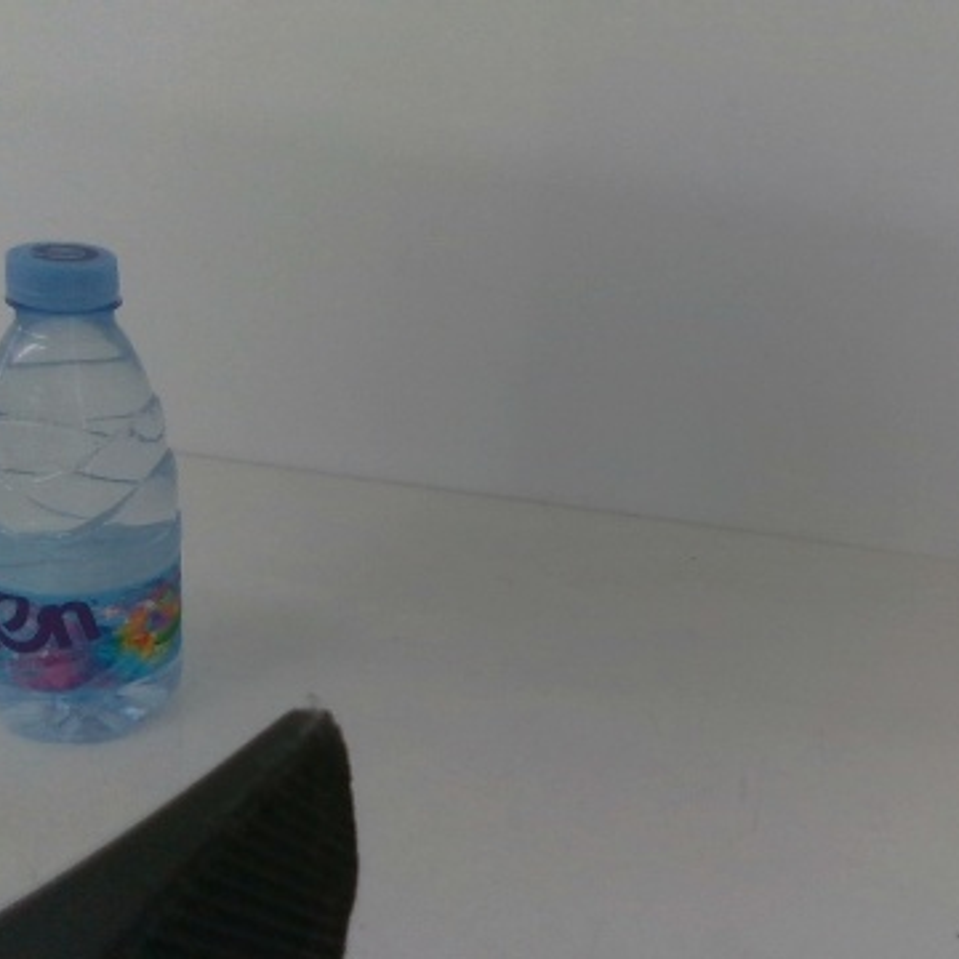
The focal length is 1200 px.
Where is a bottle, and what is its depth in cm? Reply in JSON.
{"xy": [67, 456], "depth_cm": 37.9}
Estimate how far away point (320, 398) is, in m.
0.64
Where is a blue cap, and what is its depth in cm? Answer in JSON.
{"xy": [62, 275], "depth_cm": 36.7}
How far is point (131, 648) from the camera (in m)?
0.41
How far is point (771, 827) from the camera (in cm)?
43.3
